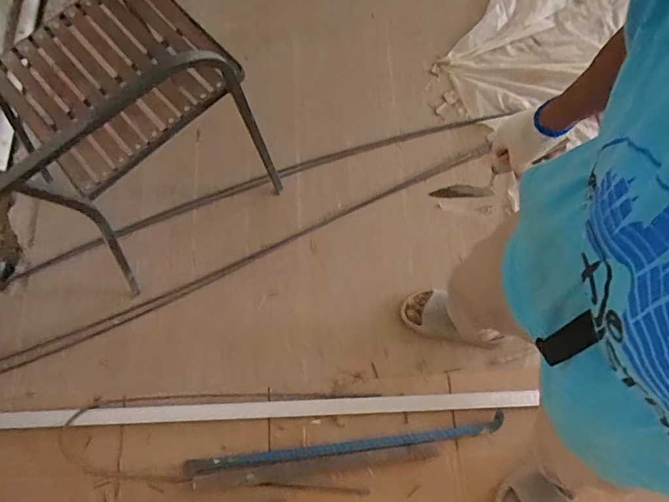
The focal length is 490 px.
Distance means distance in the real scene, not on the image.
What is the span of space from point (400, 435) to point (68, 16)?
1150mm

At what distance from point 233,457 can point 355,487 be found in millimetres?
287

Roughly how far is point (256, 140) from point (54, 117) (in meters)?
0.41

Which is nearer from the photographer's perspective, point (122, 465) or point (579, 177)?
point (579, 177)

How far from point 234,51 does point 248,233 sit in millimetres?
596

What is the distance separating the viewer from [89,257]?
132.3 cm

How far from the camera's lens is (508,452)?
3.664 feet

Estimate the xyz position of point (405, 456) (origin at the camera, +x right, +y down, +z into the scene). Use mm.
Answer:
(164, 473, 1127)

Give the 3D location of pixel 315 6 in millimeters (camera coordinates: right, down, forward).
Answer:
(-56, -733, 1459)

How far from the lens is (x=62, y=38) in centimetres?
99.0

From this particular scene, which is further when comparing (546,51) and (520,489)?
(546,51)

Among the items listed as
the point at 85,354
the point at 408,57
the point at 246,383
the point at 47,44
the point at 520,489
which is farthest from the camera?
the point at 408,57

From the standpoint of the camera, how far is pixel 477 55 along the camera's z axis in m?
1.43

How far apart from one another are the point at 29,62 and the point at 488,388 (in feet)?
3.99

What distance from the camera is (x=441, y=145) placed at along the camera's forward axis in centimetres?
140.4

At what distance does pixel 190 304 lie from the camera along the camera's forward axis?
1.27 m

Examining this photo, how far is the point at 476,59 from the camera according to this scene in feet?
4.70

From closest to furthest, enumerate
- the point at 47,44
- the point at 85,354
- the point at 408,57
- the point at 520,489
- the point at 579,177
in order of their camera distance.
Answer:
the point at 579,177, the point at 47,44, the point at 520,489, the point at 85,354, the point at 408,57

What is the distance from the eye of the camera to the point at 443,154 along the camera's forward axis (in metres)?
1.42

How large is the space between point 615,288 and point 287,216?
1.12 m

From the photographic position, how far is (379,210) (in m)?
1.31

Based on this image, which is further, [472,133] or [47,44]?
[472,133]

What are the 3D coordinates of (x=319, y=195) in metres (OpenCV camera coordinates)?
(-0.043, -0.158, 1.379)
